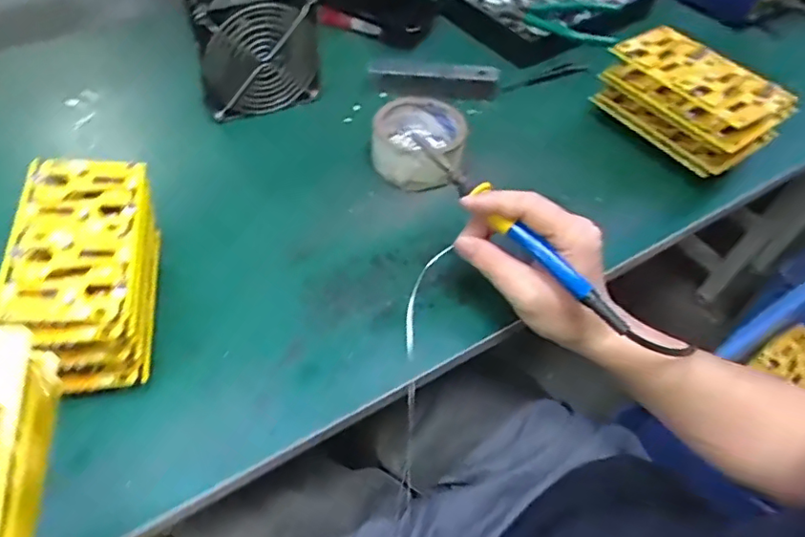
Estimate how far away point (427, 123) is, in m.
0.526
